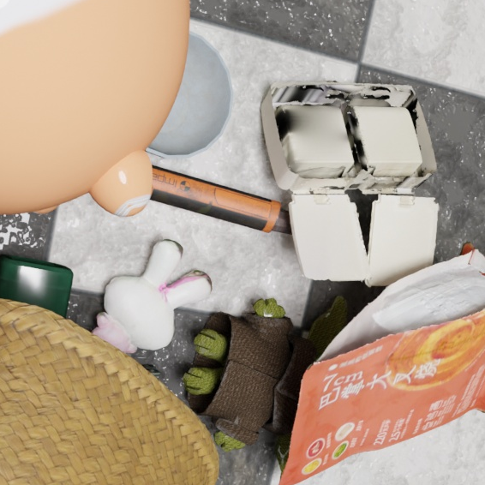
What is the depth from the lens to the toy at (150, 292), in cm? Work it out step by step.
Edges: (181, 246), (104, 340)
True size across the line of sight ≈ 10.6 cm
Size in pixels = √((181 - 104)² + (340 - 246)²) = 122 px
Focal length ≈ 790 px
Depth = focal length × true size / size in pixels = 790 × 10.6 / 122 = 68.6 cm
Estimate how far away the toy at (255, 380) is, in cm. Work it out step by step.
Edges: (342, 297), (222, 449)
True size across the line of sight ≈ 17.3 cm
Size in pixels = √((342 - 222)² + (449 - 297)²) = 194 px
Depth = focal length × true size / size in pixels = 790 × 17.3 / 194 = 70.4 cm
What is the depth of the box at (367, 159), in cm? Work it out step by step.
Edges: (349, 83), (349, 281)
True size across the line of sight ≈ 17.2 cm
Size in pixels = 281 - 83 = 198 px
Depth = focal length × true size / size in pixels = 790 × 17.2 / 198 = 68.6 cm
